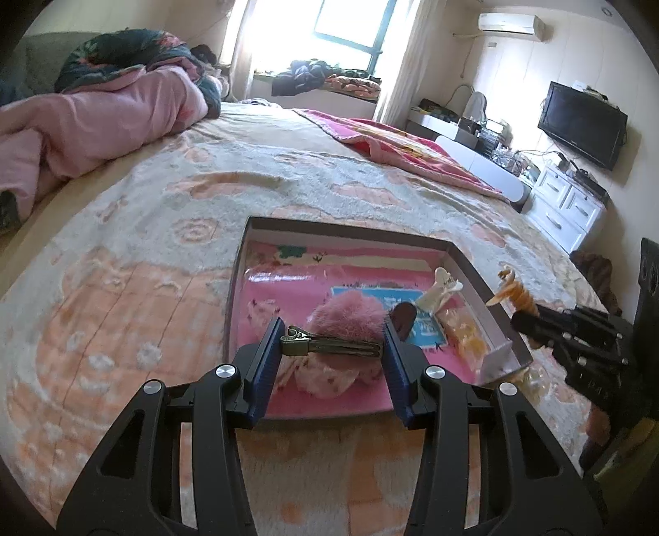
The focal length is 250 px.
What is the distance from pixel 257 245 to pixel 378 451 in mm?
253

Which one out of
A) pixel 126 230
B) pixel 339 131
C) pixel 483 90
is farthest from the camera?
pixel 483 90

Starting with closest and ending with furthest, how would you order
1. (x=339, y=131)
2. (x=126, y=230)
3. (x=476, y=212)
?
(x=126, y=230) → (x=476, y=212) → (x=339, y=131)

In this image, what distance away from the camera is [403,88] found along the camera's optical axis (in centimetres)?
223.9

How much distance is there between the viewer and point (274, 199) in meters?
0.408

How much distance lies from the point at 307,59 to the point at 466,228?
2870 millimetres

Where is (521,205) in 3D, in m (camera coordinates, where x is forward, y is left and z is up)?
(1.403, -1.381, 0.407)

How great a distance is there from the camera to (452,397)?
6.3 cm

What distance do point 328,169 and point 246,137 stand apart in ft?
1.022

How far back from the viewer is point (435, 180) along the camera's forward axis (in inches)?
31.03

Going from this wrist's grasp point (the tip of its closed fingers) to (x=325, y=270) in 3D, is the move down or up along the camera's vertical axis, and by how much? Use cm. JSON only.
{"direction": "up", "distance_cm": 2.6}

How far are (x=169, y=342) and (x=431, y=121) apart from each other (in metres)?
2.859

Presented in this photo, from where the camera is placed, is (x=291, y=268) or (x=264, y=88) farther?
(x=264, y=88)

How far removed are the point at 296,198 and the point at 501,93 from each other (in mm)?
2669

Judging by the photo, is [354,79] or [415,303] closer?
[415,303]

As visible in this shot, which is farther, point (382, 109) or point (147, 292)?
point (382, 109)

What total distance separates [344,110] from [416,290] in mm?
2709

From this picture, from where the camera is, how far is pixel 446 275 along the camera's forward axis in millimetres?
283

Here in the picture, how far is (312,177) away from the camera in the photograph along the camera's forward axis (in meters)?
0.511

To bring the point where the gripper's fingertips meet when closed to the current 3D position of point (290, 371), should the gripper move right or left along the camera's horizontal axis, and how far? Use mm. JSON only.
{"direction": "left", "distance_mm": 26}

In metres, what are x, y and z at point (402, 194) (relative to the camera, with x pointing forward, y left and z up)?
(0.576, -0.175, 0.164)

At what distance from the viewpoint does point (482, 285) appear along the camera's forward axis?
0.297 meters

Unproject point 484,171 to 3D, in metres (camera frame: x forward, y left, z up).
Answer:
(1.675, -1.255, 0.737)

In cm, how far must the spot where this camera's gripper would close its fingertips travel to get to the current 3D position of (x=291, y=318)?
10.6

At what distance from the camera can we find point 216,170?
0.445m

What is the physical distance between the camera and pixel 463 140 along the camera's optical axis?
1.946m

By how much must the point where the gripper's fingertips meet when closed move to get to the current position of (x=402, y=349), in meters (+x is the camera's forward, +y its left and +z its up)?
(-0.040, -0.029, 0.002)
